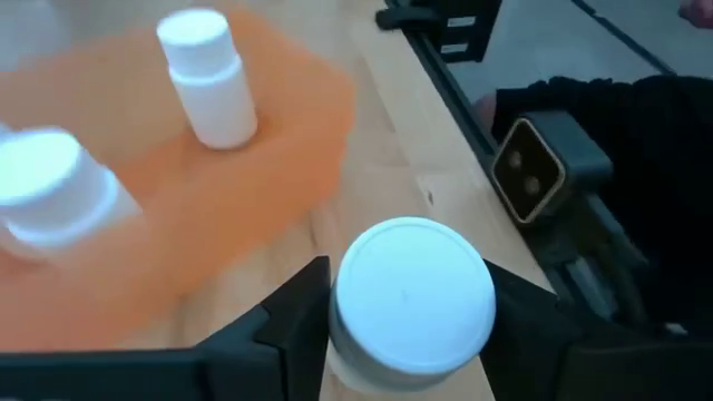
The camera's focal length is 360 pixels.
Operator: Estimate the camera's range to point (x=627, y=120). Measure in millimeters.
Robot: 504 mm or so.
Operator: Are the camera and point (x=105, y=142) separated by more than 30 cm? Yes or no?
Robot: No
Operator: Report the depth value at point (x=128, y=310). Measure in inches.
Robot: The camera is 6 in from point (x=128, y=310).
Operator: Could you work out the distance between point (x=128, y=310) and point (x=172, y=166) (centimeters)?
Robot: Just about 10 cm.
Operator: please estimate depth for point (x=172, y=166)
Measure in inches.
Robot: Its depth is about 8 in.
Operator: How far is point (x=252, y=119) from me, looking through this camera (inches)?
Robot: Around 9 in.
